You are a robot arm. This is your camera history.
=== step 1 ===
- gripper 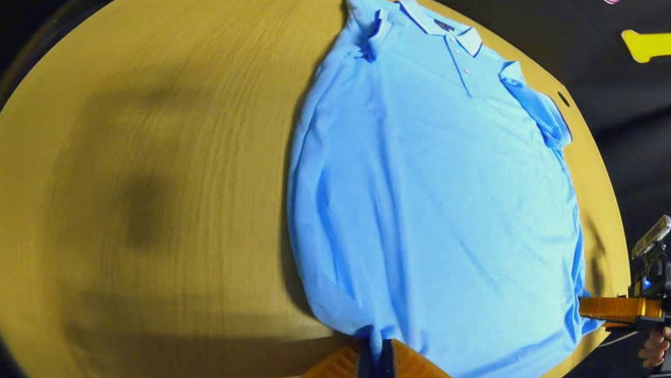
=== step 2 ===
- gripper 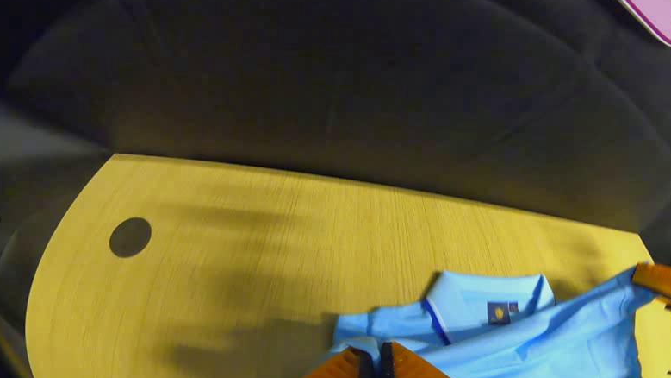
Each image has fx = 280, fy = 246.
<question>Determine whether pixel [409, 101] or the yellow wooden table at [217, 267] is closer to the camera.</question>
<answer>pixel [409, 101]</answer>
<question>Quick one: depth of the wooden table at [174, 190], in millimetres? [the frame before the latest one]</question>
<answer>142 millimetres</answer>
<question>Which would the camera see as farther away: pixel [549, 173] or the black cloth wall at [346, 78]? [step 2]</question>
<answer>pixel [549, 173]</answer>
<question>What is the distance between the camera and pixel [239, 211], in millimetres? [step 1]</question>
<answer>151 millimetres</answer>
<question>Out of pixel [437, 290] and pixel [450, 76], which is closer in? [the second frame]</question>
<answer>pixel [450, 76]</answer>
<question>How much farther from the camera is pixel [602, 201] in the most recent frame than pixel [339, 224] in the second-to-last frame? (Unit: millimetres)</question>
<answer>97 millimetres</answer>
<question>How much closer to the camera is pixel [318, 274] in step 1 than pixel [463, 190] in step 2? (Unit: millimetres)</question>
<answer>153 millimetres</answer>
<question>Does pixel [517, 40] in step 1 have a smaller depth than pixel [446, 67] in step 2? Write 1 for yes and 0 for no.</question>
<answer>0</answer>
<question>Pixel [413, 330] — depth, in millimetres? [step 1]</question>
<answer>150 millimetres</answer>
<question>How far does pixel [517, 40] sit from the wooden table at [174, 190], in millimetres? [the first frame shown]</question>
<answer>757 millimetres</answer>
